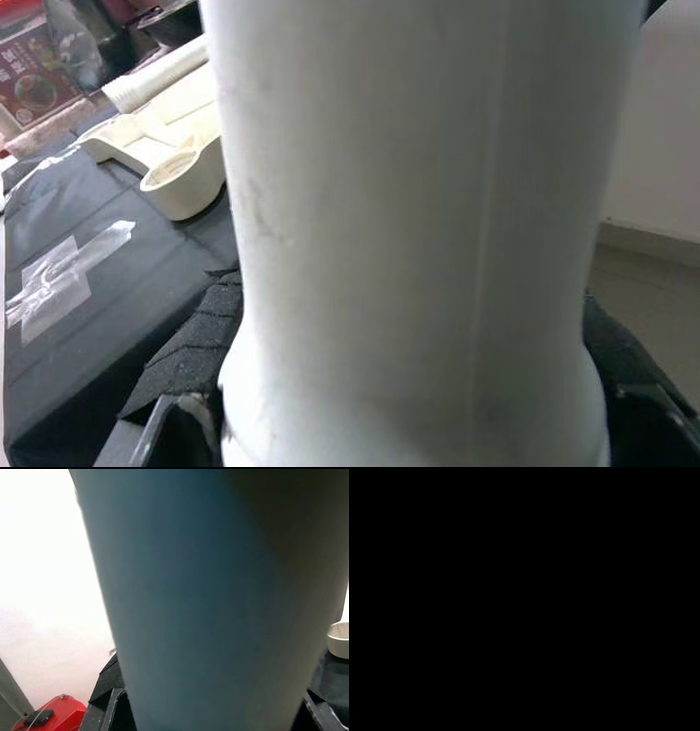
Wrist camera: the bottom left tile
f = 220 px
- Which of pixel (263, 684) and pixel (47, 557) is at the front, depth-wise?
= pixel (263, 684)
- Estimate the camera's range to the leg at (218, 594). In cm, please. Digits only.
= 7.1
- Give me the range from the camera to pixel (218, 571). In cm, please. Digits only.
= 6.9
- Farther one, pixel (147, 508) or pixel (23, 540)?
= pixel (23, 540)
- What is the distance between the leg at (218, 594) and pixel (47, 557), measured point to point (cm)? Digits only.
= 105.6
